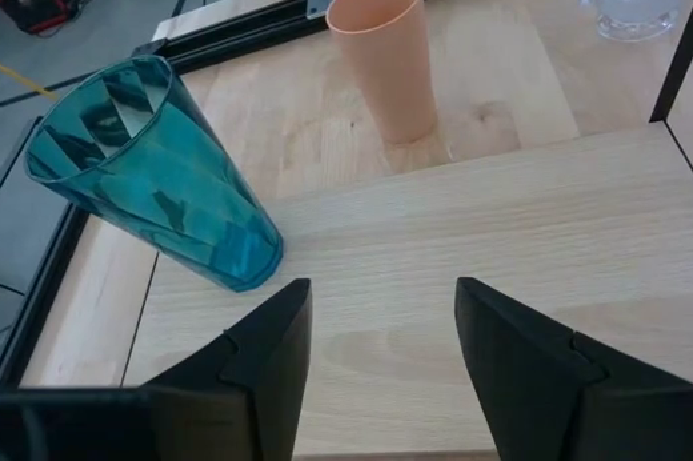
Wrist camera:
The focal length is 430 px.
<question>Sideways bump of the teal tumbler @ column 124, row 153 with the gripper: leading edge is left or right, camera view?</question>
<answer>left</answer>
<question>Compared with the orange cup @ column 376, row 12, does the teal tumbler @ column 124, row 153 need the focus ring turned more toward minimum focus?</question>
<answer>yes</answer>
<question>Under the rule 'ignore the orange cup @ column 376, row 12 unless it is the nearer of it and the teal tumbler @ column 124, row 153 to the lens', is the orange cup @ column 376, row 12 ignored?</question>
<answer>yes</answer>
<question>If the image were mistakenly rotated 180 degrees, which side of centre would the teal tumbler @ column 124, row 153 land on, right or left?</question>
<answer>right</answer>
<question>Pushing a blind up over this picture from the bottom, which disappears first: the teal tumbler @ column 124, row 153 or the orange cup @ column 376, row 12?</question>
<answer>the teal tumbler</answer>
